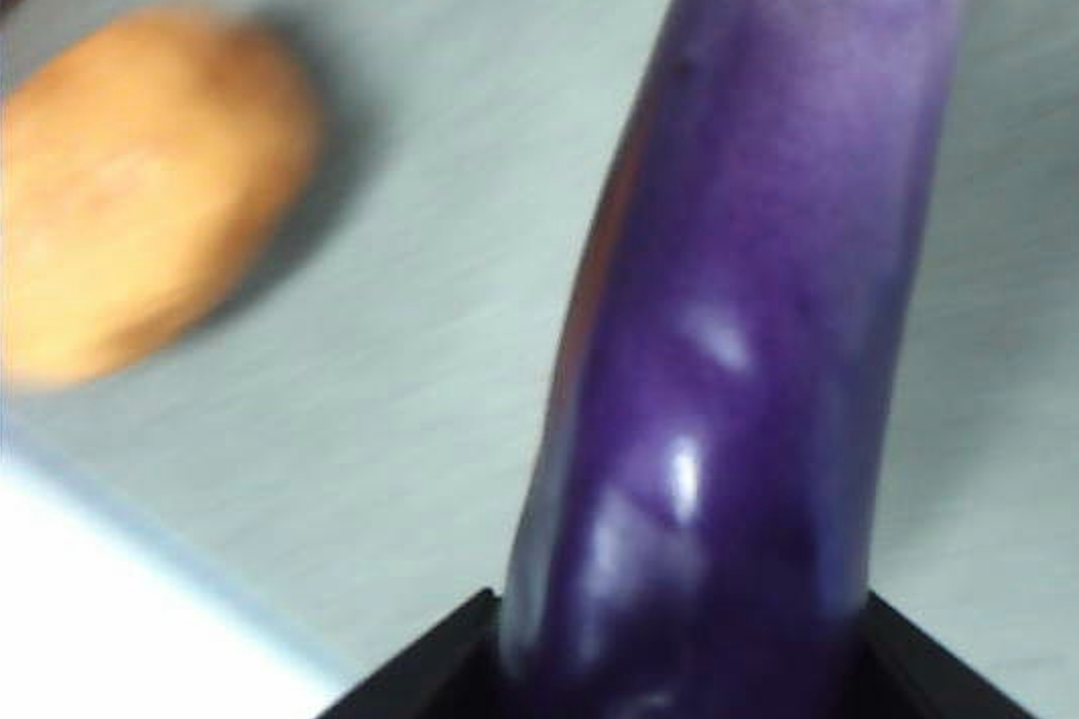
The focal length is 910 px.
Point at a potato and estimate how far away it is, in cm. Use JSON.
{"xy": [141, 185], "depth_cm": 19.8}
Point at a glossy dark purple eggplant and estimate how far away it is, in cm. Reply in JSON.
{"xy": [710, 441], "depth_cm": 8.2}
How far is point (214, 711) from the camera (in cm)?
26.5
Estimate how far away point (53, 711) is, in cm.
26.1
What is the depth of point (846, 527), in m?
0.091
